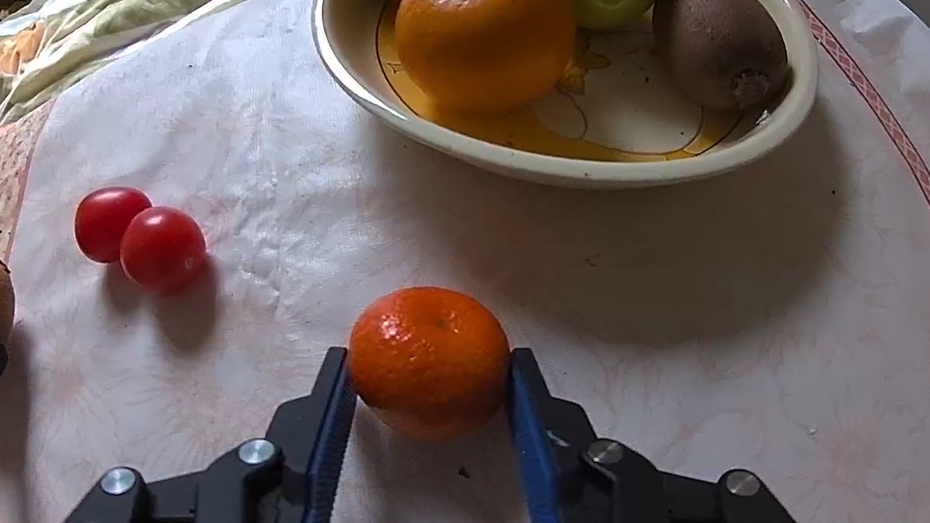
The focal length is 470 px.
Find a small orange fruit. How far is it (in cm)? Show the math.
Position in the image: (427, 351)
Edge pixels: (348, 363), (508, 363)
Apparent size = 508 - 348 = 160 px
Actual size: about 3.8 cm
Distance = focal length * actual size / apparent size = 470 * 3.8 / 160 = 11.2 cm
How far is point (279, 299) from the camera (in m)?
0.146
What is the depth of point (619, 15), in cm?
14.9
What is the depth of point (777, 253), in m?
0.126
